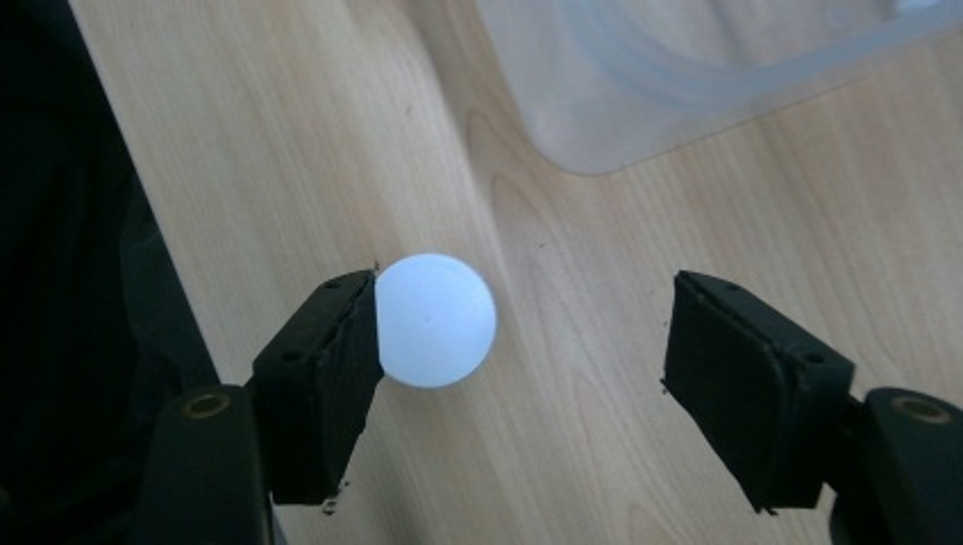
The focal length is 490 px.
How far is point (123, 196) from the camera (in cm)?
26.6
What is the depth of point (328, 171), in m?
0.20
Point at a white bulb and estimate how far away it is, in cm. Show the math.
Location: (437, 319)
Edges: (436, 253), (436, 387)
Apparent size = 387 - 253 = 134 px
Physical size: about 4.0 cm
Depth = focal length * physical size / apparent size = 490 * 4.0 / 134 = 14.6 cm
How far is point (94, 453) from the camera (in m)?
0.28
